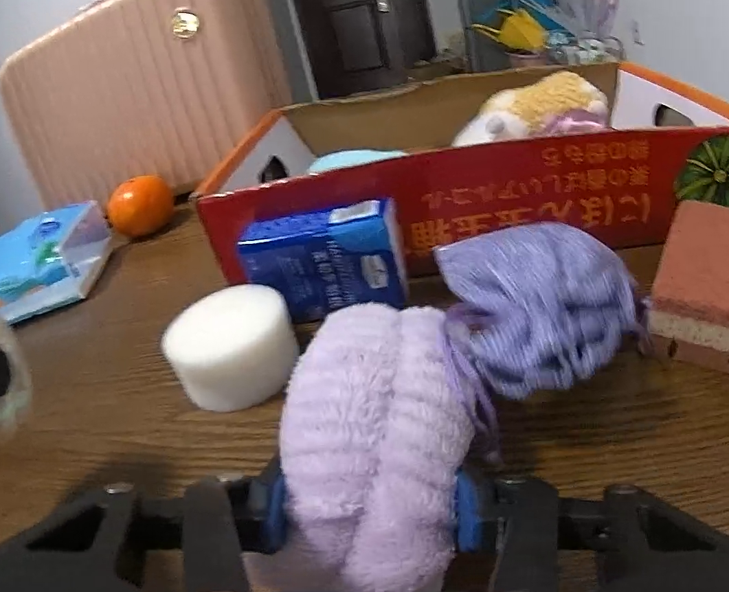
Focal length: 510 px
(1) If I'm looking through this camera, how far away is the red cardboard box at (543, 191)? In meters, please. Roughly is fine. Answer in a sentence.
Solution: From the viewpoint of this photo, the red cardboard box at (543, 191) is 0.25m away.
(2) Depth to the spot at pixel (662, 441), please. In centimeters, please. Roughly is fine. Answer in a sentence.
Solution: Seen from the camera, the spot at pixel (662, 441) lies at a depth of 15cm.
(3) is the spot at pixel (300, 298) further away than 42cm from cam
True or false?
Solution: False
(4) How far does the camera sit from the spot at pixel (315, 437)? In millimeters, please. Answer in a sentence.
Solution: From where the picture was taken, the spot at pixel (315, 437) is about 111mm away.
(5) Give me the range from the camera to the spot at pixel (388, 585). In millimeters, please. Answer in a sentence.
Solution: The camera sees the spot at pixel (388, 585) at a depth of 99mm.
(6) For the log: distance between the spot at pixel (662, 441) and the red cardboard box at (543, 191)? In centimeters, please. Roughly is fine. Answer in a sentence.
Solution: The Euclidean distance from the spot at pixel (662, 441) to the red cardboard box at (543, 191) measures 14cm.
